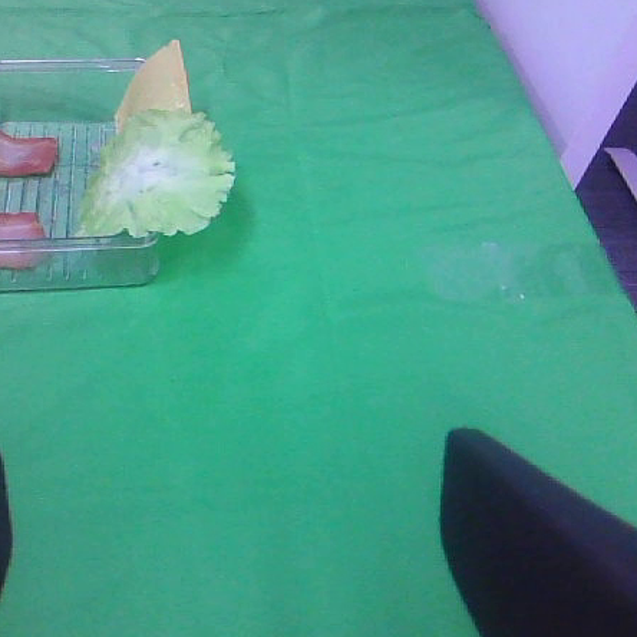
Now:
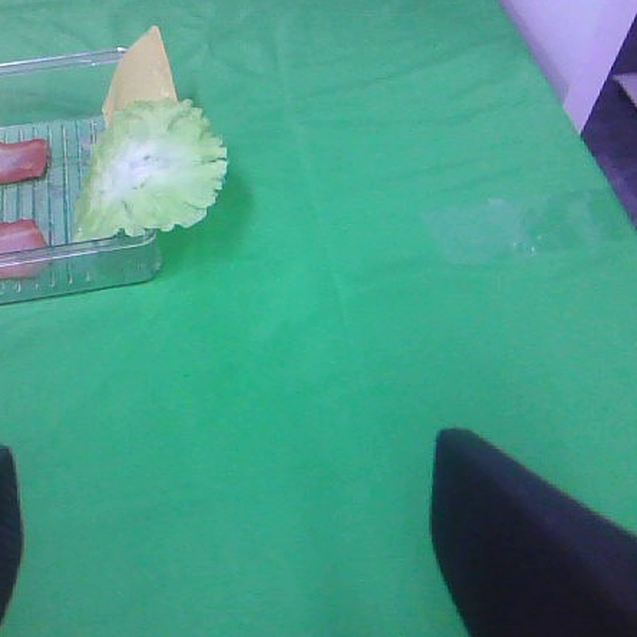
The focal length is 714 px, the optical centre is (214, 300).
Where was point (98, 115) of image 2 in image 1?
[109, 121]
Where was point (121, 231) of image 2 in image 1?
[124, 231]
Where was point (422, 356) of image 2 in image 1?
[405, 384]
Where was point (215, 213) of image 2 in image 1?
[217, 225]
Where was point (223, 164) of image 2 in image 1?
[229, 178]
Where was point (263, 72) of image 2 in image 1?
[274, 98]
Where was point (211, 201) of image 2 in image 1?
[215, 212]
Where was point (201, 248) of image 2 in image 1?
[199, 259]
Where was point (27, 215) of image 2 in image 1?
[30, 209]
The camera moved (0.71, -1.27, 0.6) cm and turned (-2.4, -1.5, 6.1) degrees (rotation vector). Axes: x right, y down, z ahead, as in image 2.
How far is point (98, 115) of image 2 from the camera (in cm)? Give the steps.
Same point in image 1: (109, 121)
Lens distortion: small
With the camera's turn undone = (109, 121) rotated by (2.4, 1.5, -6.1) degrees = (107, 101)
Disparity in y = 101 − 115 = -14 px
Pixels from centre = 101 − 300 = -199 px
Depth = (focal length × move down − pixels from centre × move ahead) / disparity = (714 × (-1.27) − (-199) × 0.6) / (-14) = (-906.78 − (-119.4)) / (-14) = -787.38 / (-14) = 56.2 cm
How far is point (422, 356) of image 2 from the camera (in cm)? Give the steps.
Same point in image 1: (405, 384)
Lens distortion: small
With the camera's turn undone = (405, 384) rotated by (2.4, 1.5, -6.1) degrees = (431, 333)
Disparity in y = 333 − 356 = -23 px
Pixels from centre = 333 − 300 = 33 px
Depth = (focal length × move down − pixels from centre × move ahead) / disparity = (714 × (-1.27) − 33 × 0.6) / (-23) = (-906.78 − 19.8) / (-23) = -926.58 / (-23) = 40.3 cm
